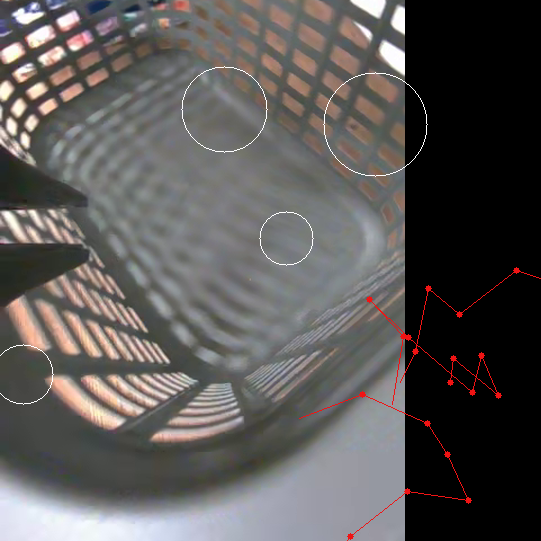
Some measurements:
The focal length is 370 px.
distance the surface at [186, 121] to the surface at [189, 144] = 3.3 cm
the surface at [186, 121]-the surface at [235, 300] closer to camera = the surface at [235, 300]
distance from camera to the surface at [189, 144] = 39.4 cm
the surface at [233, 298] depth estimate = 34.3 cm
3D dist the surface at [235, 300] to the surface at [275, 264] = 5.1 cm
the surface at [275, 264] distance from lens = 34.9 cm
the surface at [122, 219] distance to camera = 36.9 cm
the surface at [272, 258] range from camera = 35.1 cm
